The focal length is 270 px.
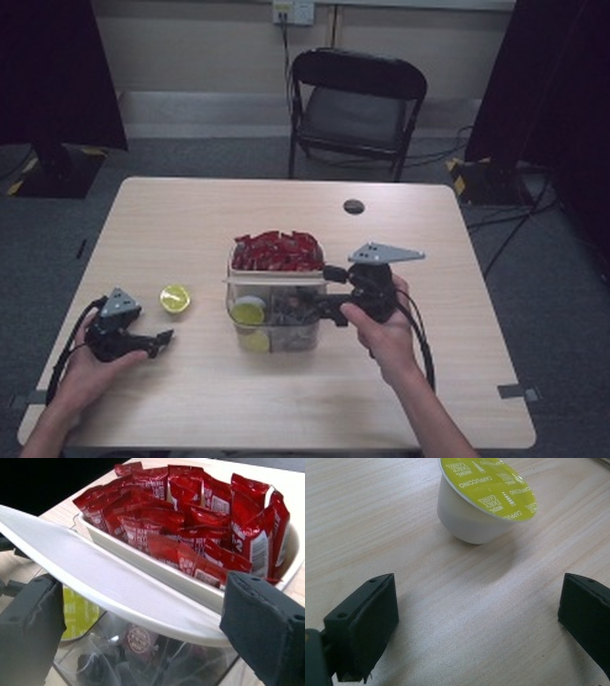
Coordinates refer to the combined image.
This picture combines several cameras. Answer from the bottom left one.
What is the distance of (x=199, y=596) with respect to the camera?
0.492 feet

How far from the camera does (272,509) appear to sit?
0.149 meters

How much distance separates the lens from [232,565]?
5.65 inches

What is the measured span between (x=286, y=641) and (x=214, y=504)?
0.420 feet

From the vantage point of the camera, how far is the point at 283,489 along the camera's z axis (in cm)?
43.4

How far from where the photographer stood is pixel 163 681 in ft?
0.491

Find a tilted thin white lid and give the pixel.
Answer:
[106, 578]

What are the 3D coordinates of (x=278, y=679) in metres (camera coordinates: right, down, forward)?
(0.033, 0.029, 0.076)

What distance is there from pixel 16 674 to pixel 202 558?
0.337 feet

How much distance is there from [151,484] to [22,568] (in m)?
0.294

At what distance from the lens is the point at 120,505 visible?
0.184 metres

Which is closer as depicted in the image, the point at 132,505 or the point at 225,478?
the point at 132,505

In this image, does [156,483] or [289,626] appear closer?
[289,626]

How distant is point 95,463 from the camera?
1058mm

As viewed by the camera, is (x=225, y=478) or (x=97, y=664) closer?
(x=97, y=664)

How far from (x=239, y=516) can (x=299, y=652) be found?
106 millimetres

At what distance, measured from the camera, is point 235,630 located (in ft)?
0.309

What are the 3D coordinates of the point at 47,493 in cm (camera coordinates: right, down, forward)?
(-39.5, -29.8, 96.8)
